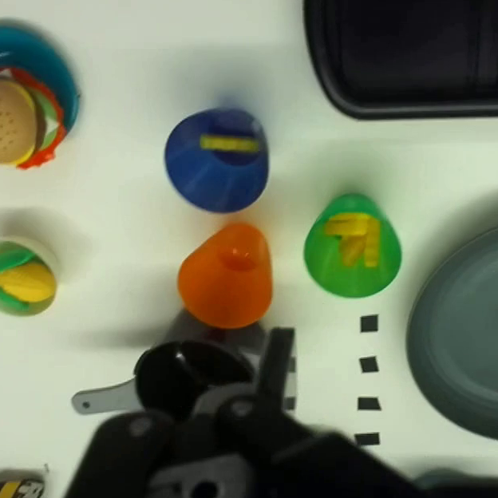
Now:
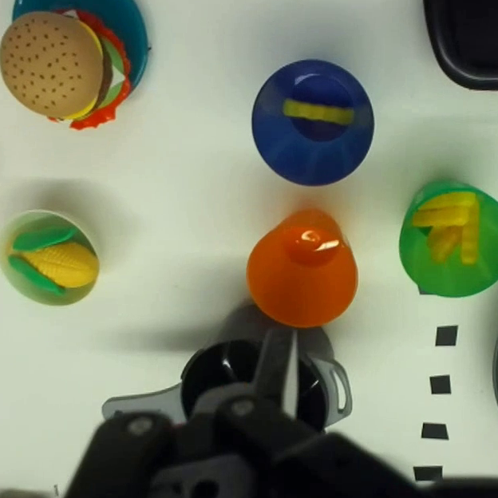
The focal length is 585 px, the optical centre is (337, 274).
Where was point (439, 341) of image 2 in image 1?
[363, 328]
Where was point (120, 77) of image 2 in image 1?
[54, 125]
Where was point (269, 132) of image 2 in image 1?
[189, 162]
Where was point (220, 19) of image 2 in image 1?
[139, 66]
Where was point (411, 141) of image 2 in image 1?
[317, 162]
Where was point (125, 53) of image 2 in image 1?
[57, 102]
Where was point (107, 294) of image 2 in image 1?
[69, 301]
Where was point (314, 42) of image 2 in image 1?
[223, 84]
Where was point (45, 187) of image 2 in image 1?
[5, 214]
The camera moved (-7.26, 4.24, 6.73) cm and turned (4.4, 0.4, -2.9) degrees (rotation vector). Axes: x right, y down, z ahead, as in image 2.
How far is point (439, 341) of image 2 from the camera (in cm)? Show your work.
In image 1: (363, 328)
Lens distortion: small
Corrected for the turn = (363, 328) rotated by (-4.4, -0.4, 2.9) degrees = (355, 375)
Parallax in x = 355 - 439 = -84 px
Pixels from centre = 355 - 337 = 18 px
Depth = (focal length * move right - pixels from centre * move ahead) / parallax = (585 * (-7.26) - 18 * 6.73) / (-84) = (-4247.1 - 121.14) / (-84) = -4368.24 / (-84) = 52.0 cm
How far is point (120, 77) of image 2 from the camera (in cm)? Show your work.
In image 1: (54, 125)
Lens distortion: small
Corrected for the turn = (54, 125) rotated by (-4.4, -0.4, 2.9) degrees = (61, 158)
Parallax in y = 158 - 77 = 81 px
Pixels from centre = 158 - 274 = -116 px
Depth = (focal length * move down - pixels from centre * move ahead) / parallax = (585 * 4.24 - (-116) * 6.73) / 81 = (2480.4 - (-780.68)) / 81 = 3261.08 / 81 = 40.3 cm
